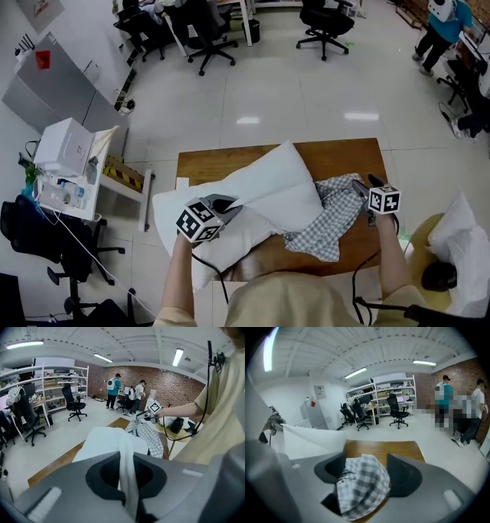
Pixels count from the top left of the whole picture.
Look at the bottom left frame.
Which object, the spot at pixel 67,407 or the spot at pixel 174,389, has more distance to the camera?
Answer: spot at pixel 174,389
Estimate the real-world distance between the spot at pixel 151,414 and the spot at pixel 67,407. Report lengths in m. Number only.
Answer: 1.67
quick q: the spot at pixel 151,414 under 0.57 m from the cam? True or false?
Answer: true
Give me the depth of the spot at pixel 147,378. Report lengths in m. Number only.
Answer: 2.38
What is the distance between the camera and the spot at pixel 133,395? Report lengths in m. Number only.
Answer: 2.03
Tell me how far it is between the spot at pixel 140,377 and the spot at pixel 147,378. Report lengths in m. Number only.
Answer: 0.30
Camera-to-spot at pixel 165,387 range? Report lengths in m. Number only.
Answer: 2.24
How far is the spot at pixel 140,377 from me, looking through this camera? Report lengths in m. Number only.
Answer: 2.46
